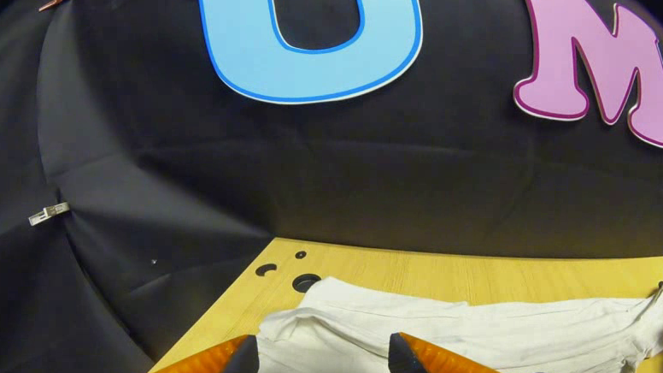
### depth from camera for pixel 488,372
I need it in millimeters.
76 mm

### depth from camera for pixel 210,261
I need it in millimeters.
616 mm

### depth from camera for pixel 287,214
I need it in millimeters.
510 mm

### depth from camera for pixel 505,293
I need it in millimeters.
365 mm

